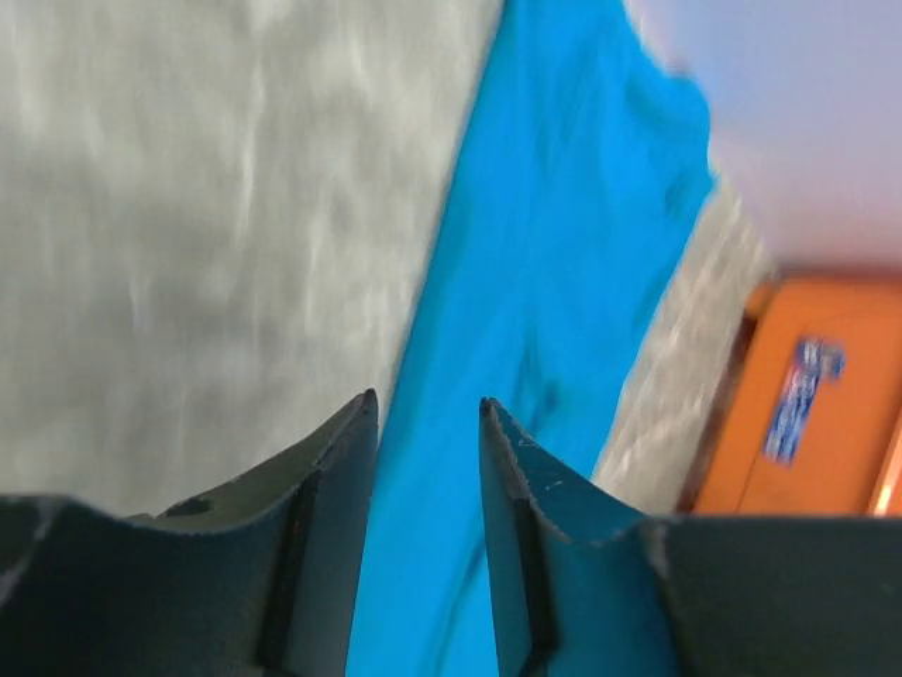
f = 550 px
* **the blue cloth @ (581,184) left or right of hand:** right
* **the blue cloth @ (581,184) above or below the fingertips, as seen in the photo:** above
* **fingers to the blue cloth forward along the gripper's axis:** 21 centimeters
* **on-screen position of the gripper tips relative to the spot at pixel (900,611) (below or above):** above
